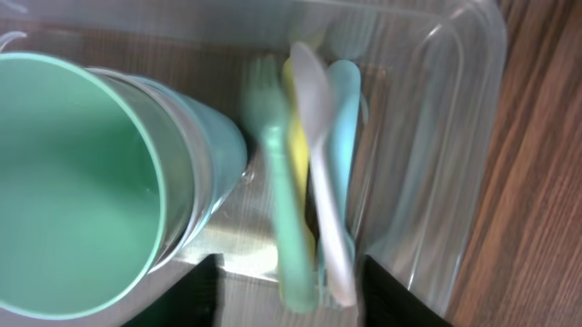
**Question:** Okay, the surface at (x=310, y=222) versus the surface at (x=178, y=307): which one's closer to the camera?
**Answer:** surface at (x=178, y=307)

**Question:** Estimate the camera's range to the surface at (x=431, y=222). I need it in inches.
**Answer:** 7.7

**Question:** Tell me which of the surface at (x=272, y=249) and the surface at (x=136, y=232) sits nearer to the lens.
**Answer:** surface at (x=136, y=232)

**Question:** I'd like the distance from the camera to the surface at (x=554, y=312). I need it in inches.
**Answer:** 7.8

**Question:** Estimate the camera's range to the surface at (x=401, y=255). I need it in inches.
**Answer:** 8.0

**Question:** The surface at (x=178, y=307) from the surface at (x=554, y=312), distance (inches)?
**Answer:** 10.0

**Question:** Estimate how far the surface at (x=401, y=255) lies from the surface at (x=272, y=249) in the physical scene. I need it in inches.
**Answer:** 3.6

